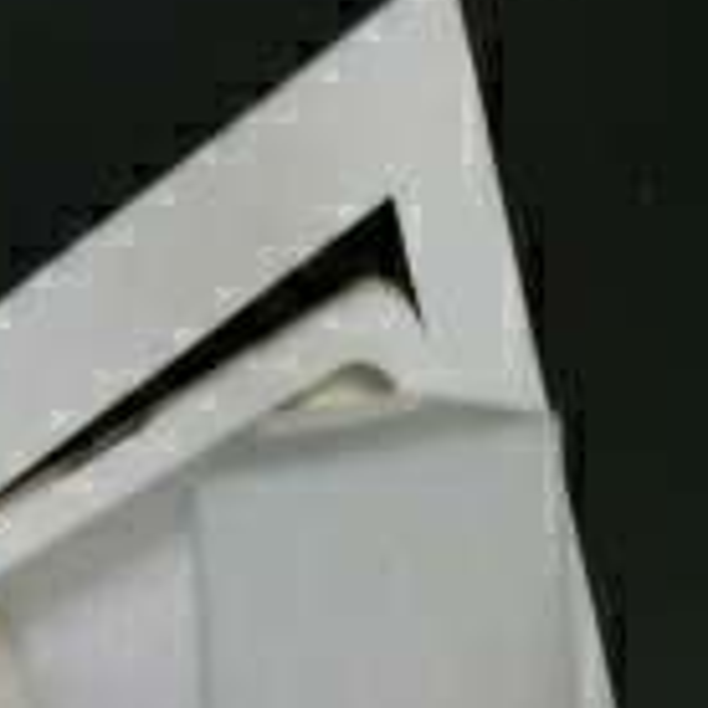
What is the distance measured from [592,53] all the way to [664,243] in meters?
0.03

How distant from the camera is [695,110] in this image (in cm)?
19.6

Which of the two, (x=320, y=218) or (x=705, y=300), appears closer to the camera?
(x=320, y=218)

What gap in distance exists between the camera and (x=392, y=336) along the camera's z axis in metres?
0.17

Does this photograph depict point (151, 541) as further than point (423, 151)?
Yes

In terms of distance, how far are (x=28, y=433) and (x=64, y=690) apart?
1.99 inches

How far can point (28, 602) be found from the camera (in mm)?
203

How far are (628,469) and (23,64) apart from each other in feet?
0.52

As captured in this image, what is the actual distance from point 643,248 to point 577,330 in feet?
0.06

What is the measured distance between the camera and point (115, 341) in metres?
0.17

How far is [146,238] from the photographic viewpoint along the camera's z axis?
170 mm

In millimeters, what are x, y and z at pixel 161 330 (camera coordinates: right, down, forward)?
(-41, -3, 173)

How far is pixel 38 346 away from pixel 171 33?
0.05 m

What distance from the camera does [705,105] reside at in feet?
0.64

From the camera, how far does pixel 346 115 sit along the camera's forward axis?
169mm

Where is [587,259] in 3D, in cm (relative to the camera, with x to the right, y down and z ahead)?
(5.7, -1.3, 20.0)

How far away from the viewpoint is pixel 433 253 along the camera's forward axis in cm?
17.1

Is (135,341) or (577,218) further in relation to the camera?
(577,218)

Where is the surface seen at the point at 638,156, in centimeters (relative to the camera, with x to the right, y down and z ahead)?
(6.9, -2.7, 19.7)

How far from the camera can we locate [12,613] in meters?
0.20
